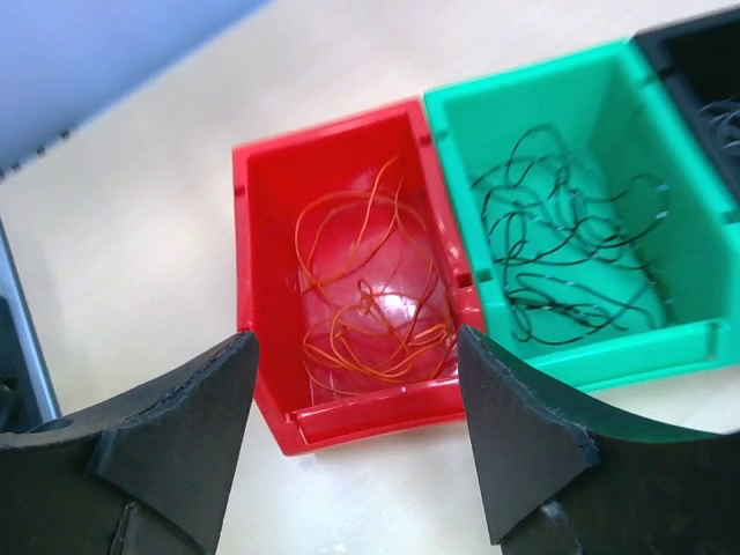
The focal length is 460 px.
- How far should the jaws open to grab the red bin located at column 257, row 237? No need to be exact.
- 119 millimeters
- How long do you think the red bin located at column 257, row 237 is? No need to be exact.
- 179 millimeters
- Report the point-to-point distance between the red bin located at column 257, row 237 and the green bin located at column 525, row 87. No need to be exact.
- 177 millimeters
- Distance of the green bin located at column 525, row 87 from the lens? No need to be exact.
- 261 millimeters
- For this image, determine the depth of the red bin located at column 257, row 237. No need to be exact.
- 261 millimeters
